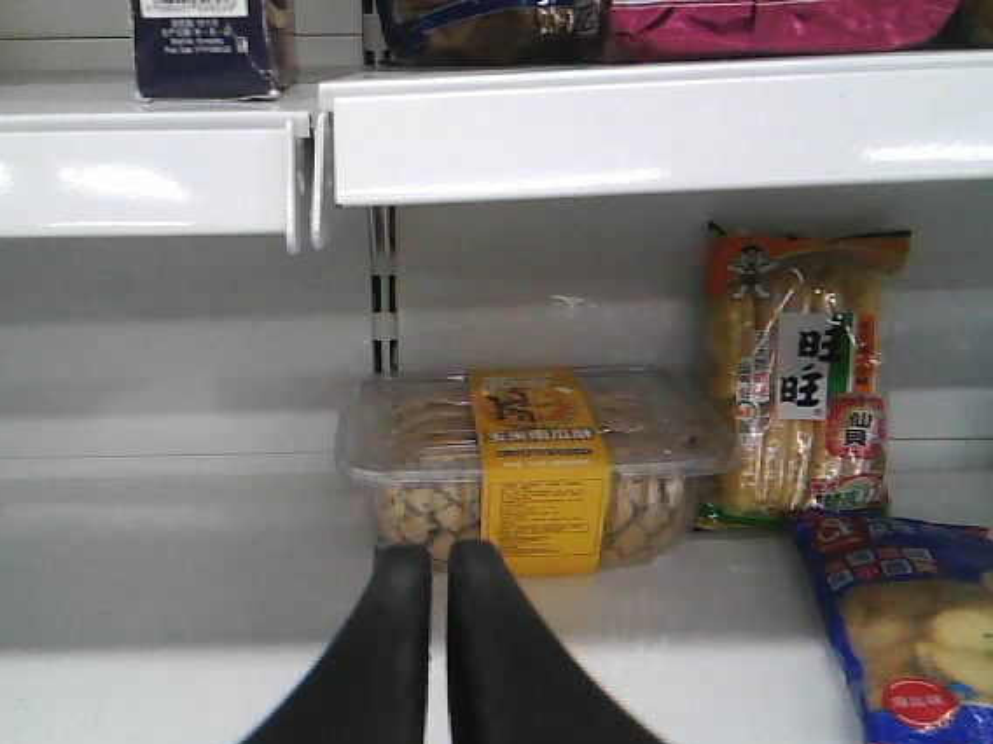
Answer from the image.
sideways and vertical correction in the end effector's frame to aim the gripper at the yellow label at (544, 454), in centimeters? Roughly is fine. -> 7 centimeters to the right and 14 centimeters down.
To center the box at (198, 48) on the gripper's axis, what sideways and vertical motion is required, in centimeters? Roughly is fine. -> 7 centimeters to the left and 7 centimeters up.
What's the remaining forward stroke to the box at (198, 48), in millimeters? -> 192 millimeters.
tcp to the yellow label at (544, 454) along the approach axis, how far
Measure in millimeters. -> 354 millimeters.
